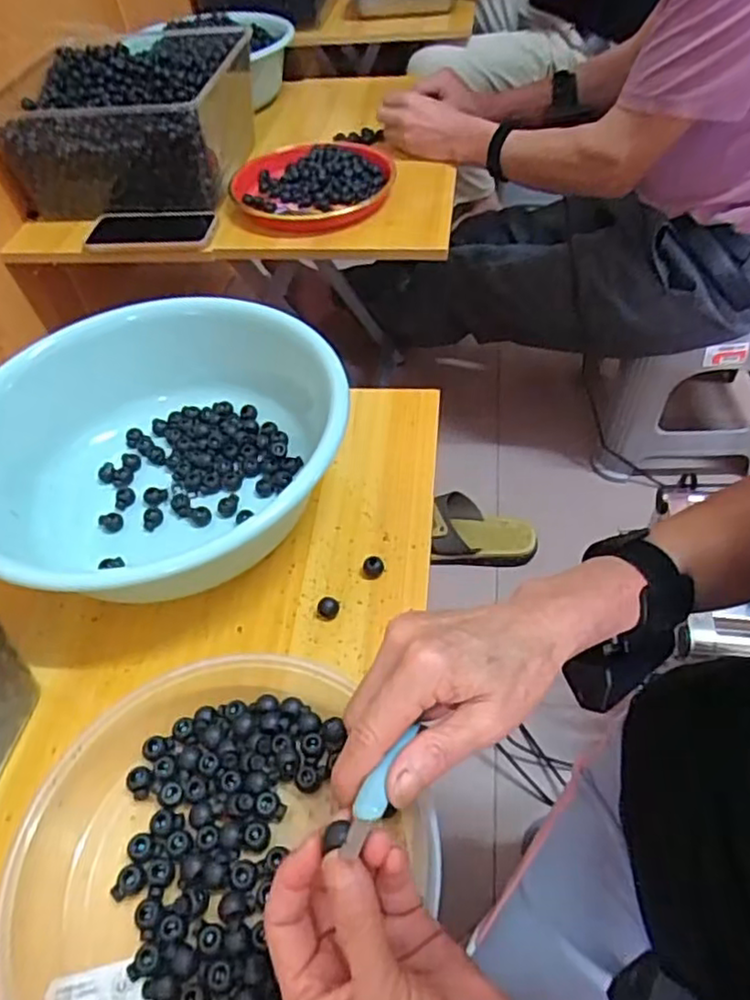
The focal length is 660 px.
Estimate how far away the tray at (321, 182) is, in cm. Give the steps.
Edge pixels: (230, 189), (394, 179)
True span ~ 22.1 cm
Span in the image = sqrt((394 - 230)**2 + (189 - 179)**2) = 164 px
Depth = focal length * true span / span in the image = 660 * 22.1 / 164 = 88.9 cm
